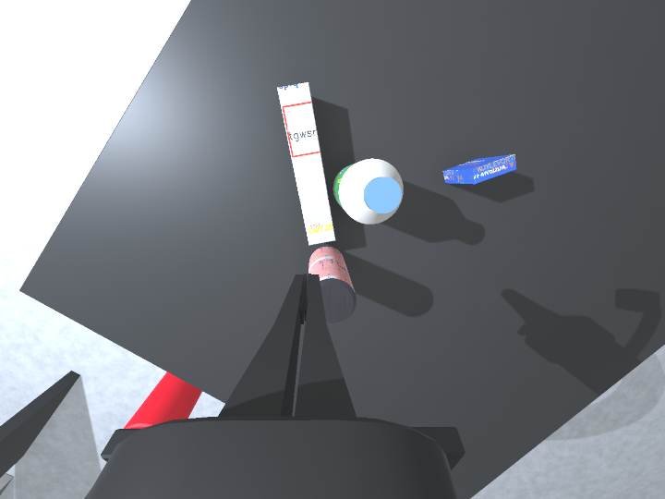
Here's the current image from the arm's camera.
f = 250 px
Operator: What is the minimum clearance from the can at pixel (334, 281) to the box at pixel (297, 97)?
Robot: roughly 0.017 m
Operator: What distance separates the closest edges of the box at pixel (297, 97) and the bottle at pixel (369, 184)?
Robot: roughly 0.010 m
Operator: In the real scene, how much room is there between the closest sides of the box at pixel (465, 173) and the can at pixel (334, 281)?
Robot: roughly 0.182 m
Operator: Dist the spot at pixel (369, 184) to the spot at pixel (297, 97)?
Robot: roughly 0.153 m
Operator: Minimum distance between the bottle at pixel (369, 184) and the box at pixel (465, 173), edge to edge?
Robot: roughly 0.094 m
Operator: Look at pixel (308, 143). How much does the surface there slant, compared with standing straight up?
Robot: roughly 90 deg
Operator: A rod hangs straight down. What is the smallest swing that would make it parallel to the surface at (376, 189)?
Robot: roughly 90 deg
